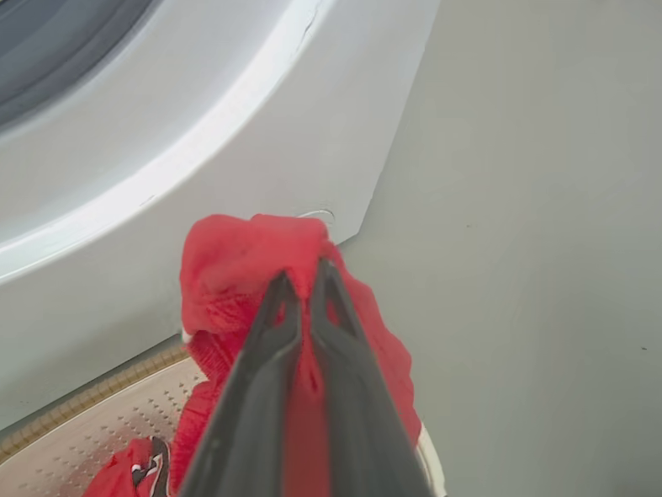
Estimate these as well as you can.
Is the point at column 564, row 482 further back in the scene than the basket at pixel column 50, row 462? Yes
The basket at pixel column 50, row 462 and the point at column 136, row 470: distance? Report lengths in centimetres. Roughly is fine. 6 centimetres
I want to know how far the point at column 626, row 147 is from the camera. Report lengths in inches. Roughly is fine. 27 inches
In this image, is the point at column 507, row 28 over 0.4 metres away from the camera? Yes
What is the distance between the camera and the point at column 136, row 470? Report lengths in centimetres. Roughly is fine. 31 centimetres
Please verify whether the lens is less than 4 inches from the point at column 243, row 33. No
